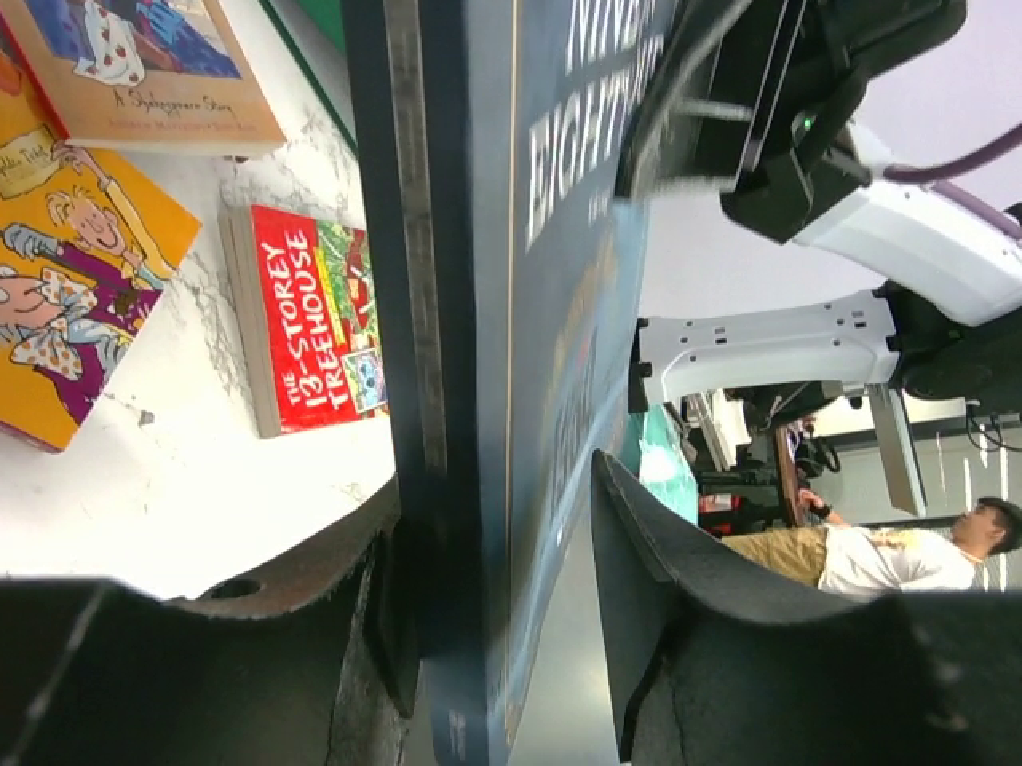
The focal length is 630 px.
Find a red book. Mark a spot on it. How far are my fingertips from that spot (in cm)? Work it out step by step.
Where the fingertips would meet: at (513, 463), depth ≈ 14.9 cm
Red book: at (299, 270), depth ≈ 37.2 cm
Ahead = object depth - fingertip depth = 37.2 - 14.9 = 22.3 cm
Right of the fingertips ≈ -13.0 cm
Down from the fingertips ≈ -8.7 cm
Total distance = √(ahead² + right² + down²) = √(22.3² + (-13.0)² + (-8.7)²) = 27.2 cm
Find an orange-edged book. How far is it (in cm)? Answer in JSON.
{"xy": [139, 75], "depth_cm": 29.6}
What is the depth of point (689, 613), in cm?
6.0
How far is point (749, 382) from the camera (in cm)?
51.6
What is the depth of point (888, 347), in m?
0.465
